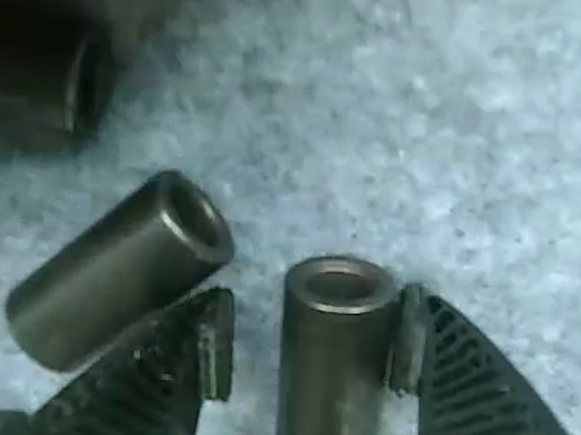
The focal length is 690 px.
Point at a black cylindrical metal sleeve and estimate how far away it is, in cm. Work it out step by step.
Location: (163, 240)
Edge pixels: (20, 346), (212, 203)
Size in the image = sqrt((212 - 20)^2 + (346 - 203)^2) = 239 px
Real size: about 3.7 cm
Depth = focal length * real size / size in the image = 690 * 3.7 / 239 = 10.7 cm
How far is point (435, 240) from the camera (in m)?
0.115
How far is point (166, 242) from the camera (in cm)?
10.4
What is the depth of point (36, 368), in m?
0.128
